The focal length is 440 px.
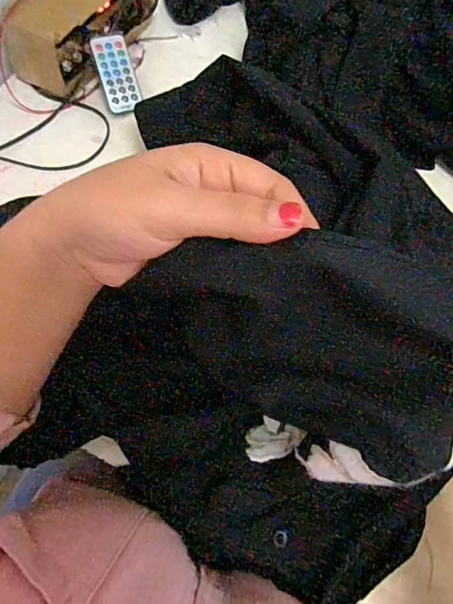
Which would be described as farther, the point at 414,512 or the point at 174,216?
the point at 414,512

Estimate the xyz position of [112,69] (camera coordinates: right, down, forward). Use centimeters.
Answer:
(-12.8, -26.0, 47.1)

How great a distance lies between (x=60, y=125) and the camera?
476mm

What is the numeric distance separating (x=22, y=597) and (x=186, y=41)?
571 millimetres

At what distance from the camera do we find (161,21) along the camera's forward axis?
54.3 cm

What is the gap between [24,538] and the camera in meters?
0.233

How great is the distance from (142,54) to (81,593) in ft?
1.758

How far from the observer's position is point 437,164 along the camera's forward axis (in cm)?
48.8

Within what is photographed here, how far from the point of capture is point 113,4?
18.89 inches

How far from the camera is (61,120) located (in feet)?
1.564

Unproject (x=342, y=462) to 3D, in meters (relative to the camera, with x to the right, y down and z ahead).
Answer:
(0.061, 0.084, 0.245)

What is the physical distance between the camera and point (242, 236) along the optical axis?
0.600ft

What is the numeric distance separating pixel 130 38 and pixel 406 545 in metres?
0.582

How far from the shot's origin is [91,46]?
463 mm

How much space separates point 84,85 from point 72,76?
1.6cm

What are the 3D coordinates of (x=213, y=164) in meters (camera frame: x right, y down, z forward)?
(-0.006, -0.062, 0.193)

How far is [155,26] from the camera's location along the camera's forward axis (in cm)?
54.0

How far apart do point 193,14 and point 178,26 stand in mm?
30

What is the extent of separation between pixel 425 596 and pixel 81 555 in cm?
24.8
